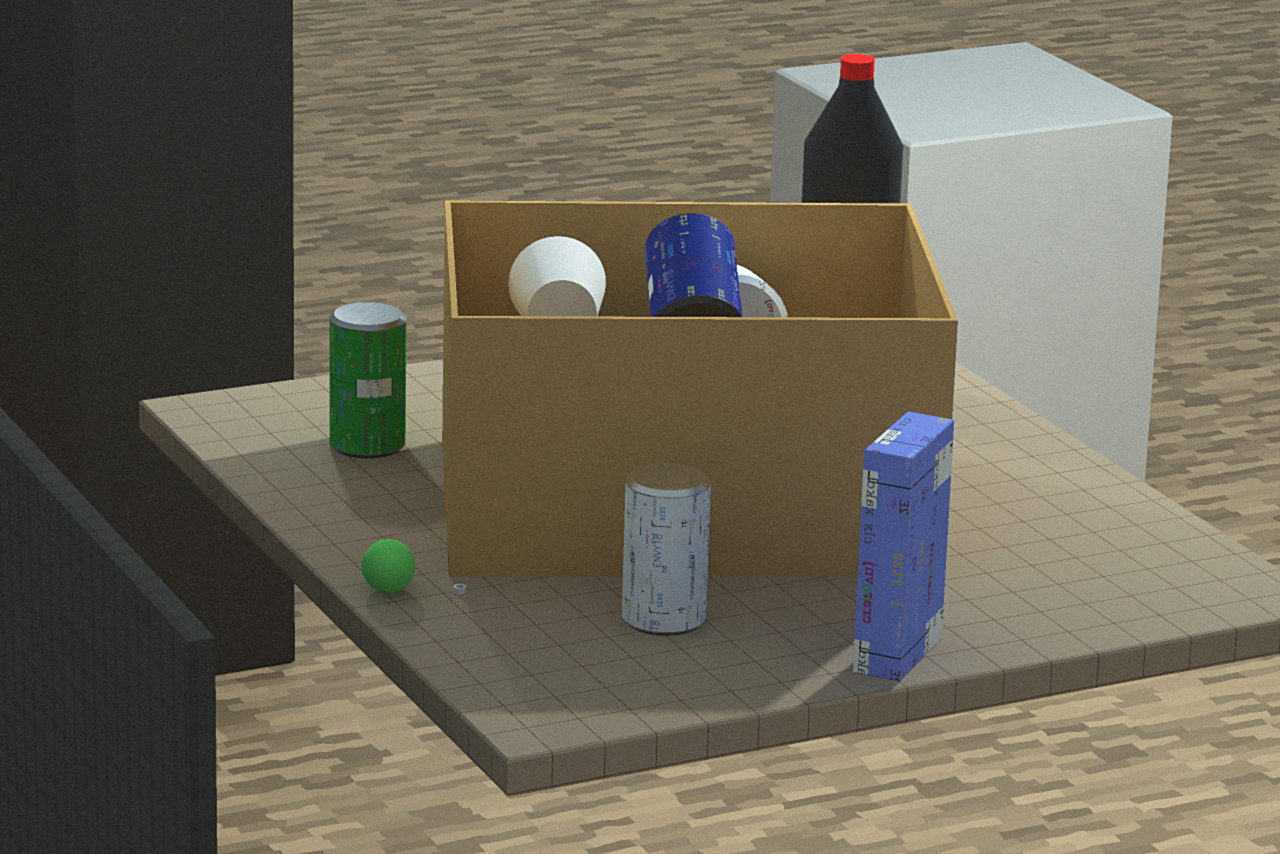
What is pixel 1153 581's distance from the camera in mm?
3376

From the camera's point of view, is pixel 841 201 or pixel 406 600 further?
pixel 841 201

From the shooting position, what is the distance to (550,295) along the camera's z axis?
11.223ft

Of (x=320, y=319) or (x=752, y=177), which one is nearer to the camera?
(x=320, y=319)

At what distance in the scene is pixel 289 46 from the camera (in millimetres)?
4761

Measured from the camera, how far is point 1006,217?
5291 millimetres

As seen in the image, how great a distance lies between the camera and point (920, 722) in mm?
4929

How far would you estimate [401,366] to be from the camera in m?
3.568

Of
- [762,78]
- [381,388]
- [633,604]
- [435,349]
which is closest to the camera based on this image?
[633,604]

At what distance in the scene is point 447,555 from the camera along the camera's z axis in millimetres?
3386

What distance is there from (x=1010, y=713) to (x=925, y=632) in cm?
176.8

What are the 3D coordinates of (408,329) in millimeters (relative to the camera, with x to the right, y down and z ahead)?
(-343, -144, 6172)

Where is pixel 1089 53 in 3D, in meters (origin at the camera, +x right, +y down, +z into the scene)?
(0.830, -0.689, 7.688)

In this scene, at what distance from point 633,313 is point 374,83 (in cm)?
385.1

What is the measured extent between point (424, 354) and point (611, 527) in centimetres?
275.5

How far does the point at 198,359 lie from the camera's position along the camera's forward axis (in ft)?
15.890

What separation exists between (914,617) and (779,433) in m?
0.219
